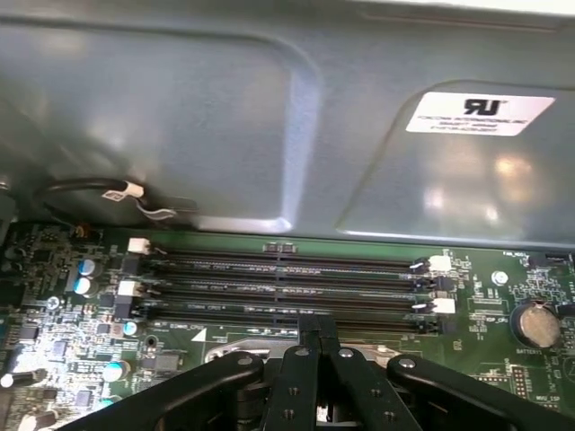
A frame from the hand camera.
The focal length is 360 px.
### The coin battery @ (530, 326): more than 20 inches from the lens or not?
No.

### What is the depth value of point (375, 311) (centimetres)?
I'd say 17.8 centimetres.

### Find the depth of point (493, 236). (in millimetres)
It's about 180 millimetres away.

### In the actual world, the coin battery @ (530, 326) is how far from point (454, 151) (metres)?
Close to 0.124 metres.

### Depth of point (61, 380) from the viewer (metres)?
0.163 metres from the camera.

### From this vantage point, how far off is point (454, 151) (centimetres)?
That's 10.4 centimetres.

